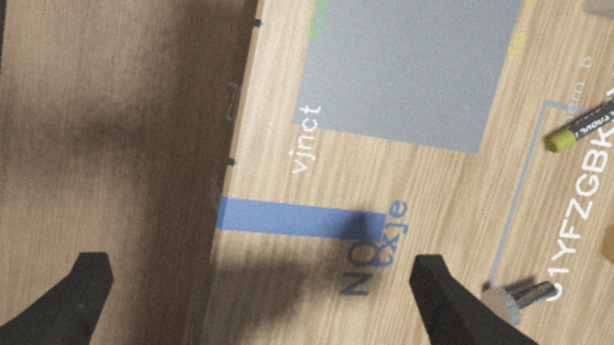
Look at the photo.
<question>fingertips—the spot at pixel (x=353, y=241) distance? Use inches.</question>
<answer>2.3</answer>
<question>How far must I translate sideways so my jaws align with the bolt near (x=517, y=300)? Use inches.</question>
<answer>4.8 right</answer>
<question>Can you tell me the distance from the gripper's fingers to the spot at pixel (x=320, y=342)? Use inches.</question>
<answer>2.9</answer>
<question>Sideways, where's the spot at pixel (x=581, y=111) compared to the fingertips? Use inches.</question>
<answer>6.1 right</answer>
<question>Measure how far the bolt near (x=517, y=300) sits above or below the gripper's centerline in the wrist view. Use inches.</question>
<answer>2.5 down</answer>
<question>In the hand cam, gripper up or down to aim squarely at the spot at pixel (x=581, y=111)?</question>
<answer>up</answer>
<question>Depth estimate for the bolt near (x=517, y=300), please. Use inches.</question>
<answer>8.1</answer>
